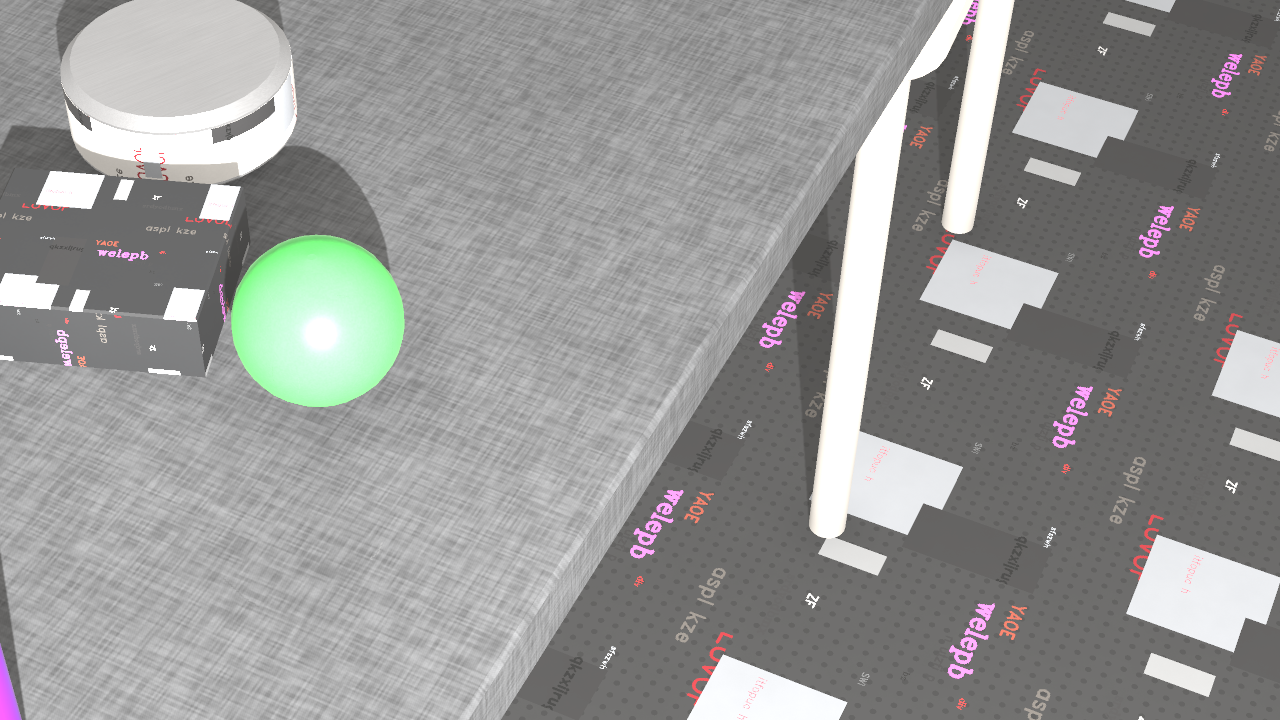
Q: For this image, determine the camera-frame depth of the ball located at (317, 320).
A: 695 mm.
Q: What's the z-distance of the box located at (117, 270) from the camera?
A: 739 mm.
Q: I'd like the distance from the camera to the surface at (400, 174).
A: 822 mm.
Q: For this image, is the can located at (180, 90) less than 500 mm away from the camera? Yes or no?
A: No.
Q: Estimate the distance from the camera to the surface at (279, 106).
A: 811 mm.
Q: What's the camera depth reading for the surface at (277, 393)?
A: 714 mm.
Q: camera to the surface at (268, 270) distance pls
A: 704 mm.
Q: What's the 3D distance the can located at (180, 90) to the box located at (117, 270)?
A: 90 mm.
